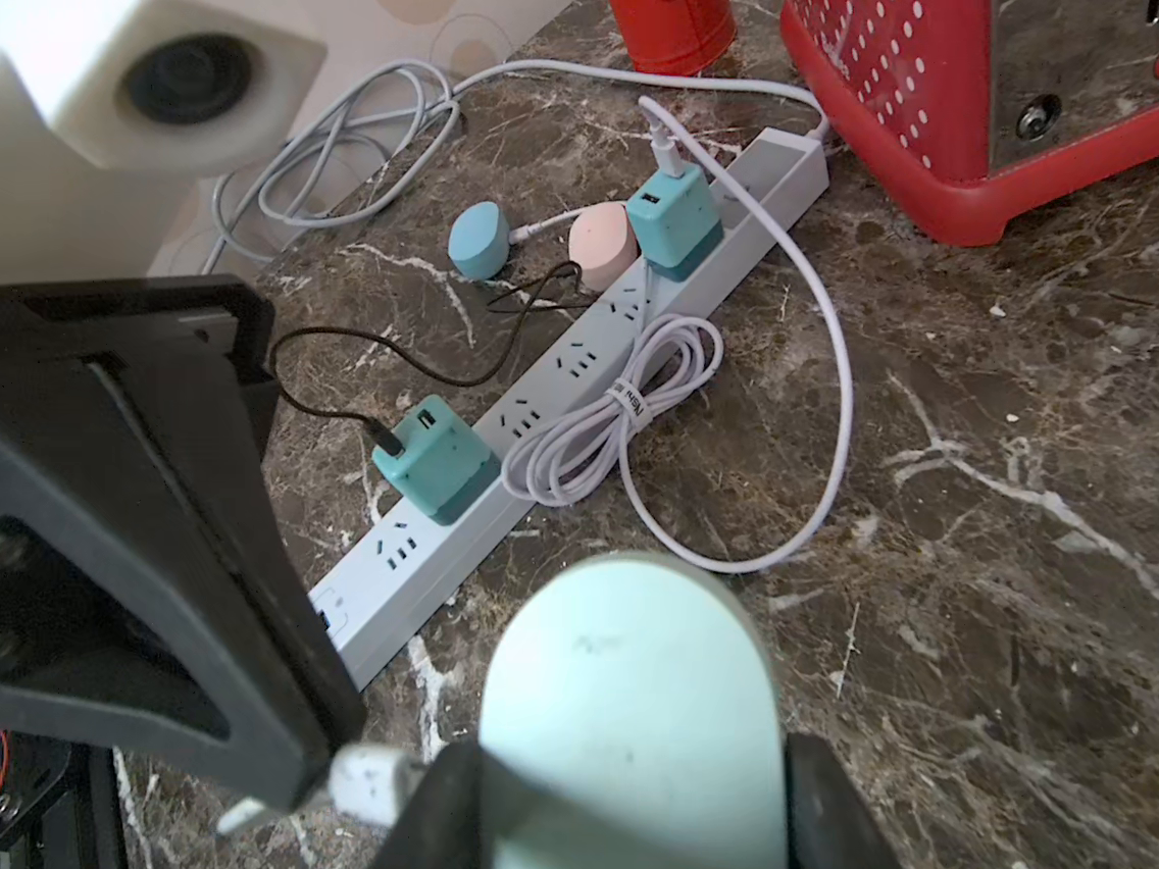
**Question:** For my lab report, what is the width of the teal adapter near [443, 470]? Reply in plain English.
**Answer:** 49 mm

